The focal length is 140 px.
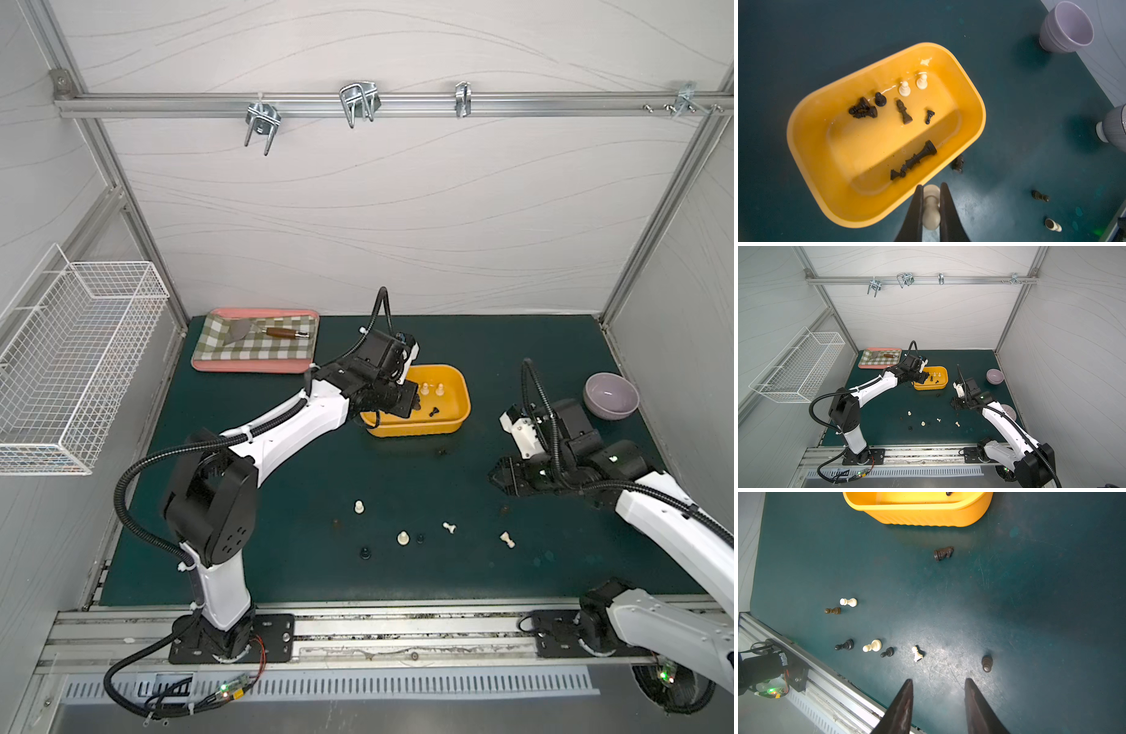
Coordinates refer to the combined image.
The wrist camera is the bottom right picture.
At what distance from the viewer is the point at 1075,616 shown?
6.92 inches

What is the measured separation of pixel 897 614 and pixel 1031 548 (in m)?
0.240

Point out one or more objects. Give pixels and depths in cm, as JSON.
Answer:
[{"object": "dark knight", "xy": [943, 553], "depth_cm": 22.9}, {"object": "brown pawn", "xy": [987, 663], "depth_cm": 19.4}]

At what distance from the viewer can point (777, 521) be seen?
42.2cm

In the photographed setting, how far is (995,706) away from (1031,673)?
0.070 m

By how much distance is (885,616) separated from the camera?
278mm

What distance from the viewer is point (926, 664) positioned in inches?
9.67

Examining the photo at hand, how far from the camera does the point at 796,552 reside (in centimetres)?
38.6

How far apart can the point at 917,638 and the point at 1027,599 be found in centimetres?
18.4

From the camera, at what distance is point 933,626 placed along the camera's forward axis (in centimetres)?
24.2

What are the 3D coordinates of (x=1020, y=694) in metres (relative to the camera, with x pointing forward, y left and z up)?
(0.195, -0.124, -0.112)

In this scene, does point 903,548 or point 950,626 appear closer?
point 950,626

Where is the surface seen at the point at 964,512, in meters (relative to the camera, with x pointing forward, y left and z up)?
(0.175, -0.039, 0.119)

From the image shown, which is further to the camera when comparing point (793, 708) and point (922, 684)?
point (793, 708)

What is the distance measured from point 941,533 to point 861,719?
39.3 cm

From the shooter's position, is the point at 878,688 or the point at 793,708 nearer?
the point at 878,688

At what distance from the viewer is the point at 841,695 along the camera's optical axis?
0.312m

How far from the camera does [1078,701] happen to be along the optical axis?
17.4 cm
